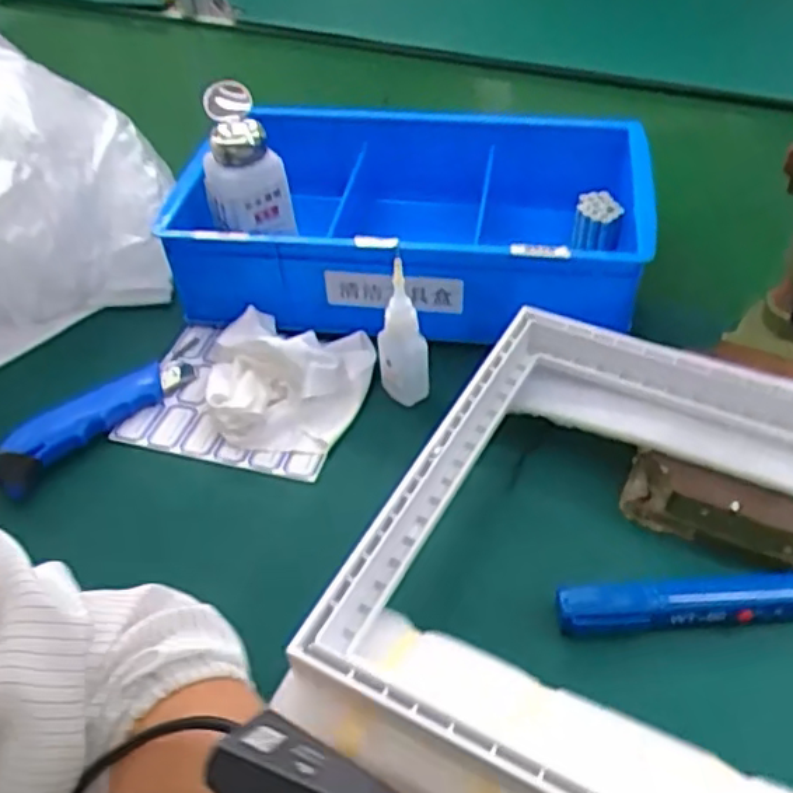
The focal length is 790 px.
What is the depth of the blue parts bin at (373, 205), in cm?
66.1
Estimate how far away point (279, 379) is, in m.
0.55
